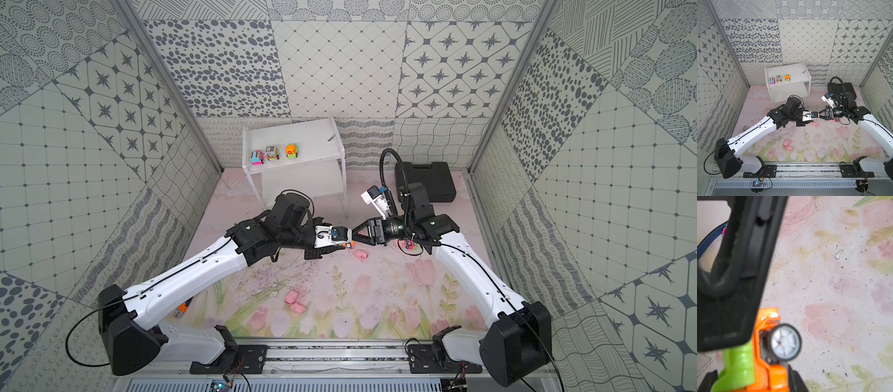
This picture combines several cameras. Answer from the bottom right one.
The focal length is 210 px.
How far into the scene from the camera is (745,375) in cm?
7.6

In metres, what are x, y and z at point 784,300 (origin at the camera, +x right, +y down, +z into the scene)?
(-0.021, 0.010, 0.356)

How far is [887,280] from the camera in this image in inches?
13.27

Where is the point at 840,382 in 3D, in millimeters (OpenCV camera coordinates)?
(55, 108, 316)

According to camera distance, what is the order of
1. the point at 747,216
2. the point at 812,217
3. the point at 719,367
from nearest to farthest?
the point at 747,216
the point at 719,367
the point at 812,217

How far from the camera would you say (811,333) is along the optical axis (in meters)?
0.34

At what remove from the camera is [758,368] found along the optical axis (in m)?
0.08

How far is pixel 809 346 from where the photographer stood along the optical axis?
33.3 cm

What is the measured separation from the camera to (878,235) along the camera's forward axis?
0.35 metres

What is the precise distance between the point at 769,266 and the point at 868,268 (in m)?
0.32

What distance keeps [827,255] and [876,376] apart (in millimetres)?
171

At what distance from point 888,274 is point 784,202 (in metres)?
0.32

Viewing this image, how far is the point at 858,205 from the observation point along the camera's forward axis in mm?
373

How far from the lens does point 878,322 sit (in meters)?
0.33

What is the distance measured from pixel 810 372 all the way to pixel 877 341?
99 millimetres

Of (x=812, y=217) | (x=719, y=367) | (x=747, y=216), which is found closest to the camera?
(x=747, y=216)

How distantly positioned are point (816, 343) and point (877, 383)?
8.3cm

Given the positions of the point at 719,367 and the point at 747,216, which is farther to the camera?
the point at 719,367

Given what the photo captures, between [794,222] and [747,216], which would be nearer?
[747,216]

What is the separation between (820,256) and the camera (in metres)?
0.36

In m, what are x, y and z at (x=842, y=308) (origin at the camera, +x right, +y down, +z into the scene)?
(0.066, 0.018, 0.338)

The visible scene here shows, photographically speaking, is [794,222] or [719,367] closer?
[719,367]

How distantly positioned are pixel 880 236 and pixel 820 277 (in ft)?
0.36
